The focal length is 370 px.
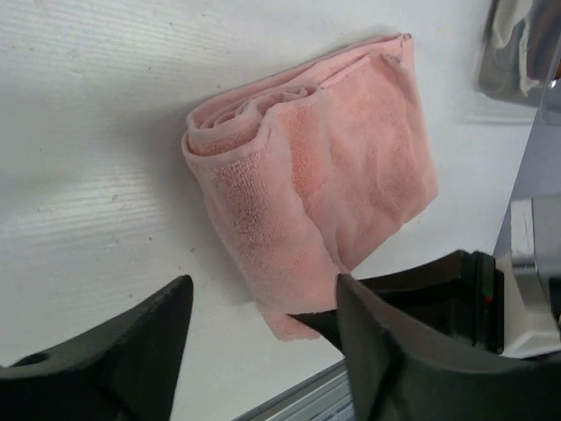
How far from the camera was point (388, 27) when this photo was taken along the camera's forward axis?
0.314 meters

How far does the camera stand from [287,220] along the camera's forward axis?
8.00 inches

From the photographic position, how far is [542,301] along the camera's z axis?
0.496ft

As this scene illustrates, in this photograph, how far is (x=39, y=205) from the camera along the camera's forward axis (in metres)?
0.190

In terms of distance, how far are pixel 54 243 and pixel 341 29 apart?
24.6 cm

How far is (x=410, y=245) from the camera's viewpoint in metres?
0.456

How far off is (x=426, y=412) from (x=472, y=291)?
154 mm

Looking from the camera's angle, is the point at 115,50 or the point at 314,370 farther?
the point at 314,370

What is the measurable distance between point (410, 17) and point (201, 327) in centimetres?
32.2

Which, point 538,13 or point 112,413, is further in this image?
point 538,13

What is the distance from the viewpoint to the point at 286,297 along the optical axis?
0.227 meters

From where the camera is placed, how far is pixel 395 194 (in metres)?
0.346

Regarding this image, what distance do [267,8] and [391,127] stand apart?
148mm

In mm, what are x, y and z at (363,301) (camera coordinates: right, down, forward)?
(25, 28, 110)

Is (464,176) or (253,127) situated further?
(464,176)

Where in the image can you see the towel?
(317,187)

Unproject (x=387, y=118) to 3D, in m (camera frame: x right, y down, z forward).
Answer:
(0.093, -0.080, 0.318)

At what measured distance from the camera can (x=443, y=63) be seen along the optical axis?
382 mm
